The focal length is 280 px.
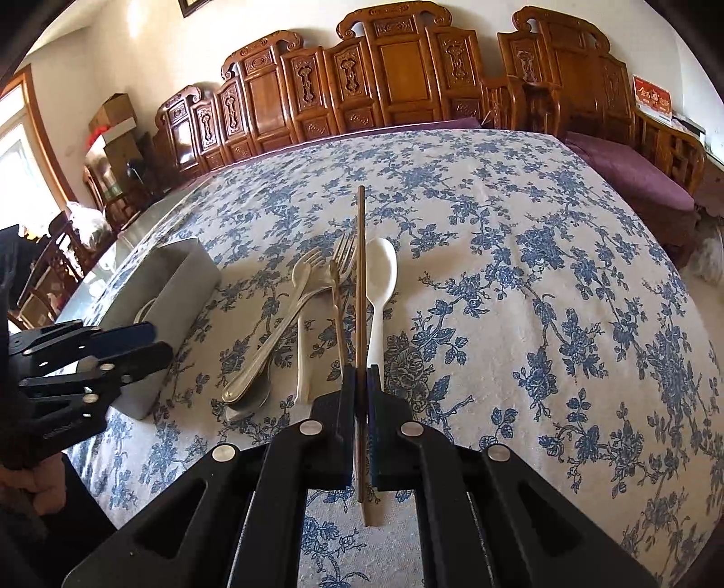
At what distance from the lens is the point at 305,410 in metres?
0.173

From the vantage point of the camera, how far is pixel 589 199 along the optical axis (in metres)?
0.260

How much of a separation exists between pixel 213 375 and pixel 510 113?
0.899 meters

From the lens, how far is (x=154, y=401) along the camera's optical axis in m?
0.199

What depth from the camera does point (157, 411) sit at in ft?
0.630

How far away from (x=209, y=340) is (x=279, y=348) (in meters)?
0.084

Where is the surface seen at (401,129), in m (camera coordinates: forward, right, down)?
(0.968, 0.166, -0.719)

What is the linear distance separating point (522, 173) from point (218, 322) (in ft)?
1.448

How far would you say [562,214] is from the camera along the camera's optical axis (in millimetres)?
249

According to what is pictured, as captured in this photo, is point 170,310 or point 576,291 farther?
point 170,310

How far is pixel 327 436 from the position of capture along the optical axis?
0.077 m

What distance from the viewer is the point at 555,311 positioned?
0.573 ft

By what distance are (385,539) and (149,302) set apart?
0.363 meters

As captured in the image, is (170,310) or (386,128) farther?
(386,128)

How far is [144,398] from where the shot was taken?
0.187m

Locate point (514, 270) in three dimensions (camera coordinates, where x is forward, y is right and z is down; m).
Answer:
(0.209, 0.130, -0.029)

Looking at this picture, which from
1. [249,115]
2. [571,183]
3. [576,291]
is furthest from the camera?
[249,115]

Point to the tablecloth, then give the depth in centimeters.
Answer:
[520, 253], 22.3 centimeters
